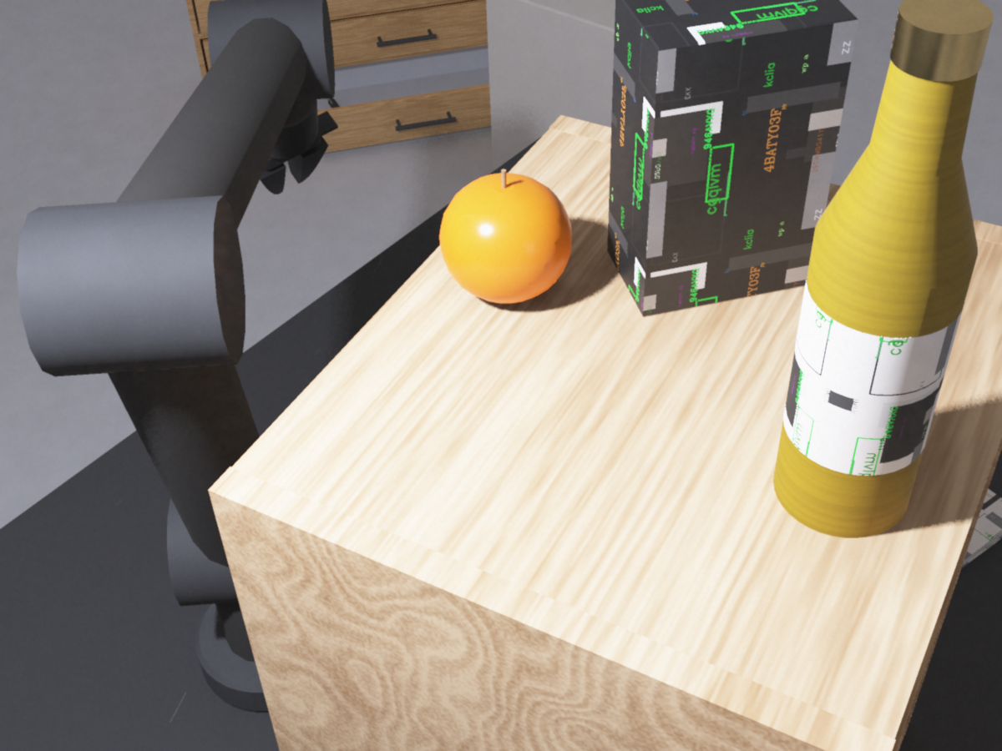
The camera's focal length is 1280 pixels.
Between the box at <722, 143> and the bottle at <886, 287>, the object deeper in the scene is the box.
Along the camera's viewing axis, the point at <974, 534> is 115 cm out.
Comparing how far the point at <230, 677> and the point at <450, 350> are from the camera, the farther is the point at <230, 677>.
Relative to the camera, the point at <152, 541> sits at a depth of 119 cm.
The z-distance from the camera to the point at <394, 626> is 58 cm.
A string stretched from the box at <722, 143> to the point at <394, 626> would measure 27 cm.
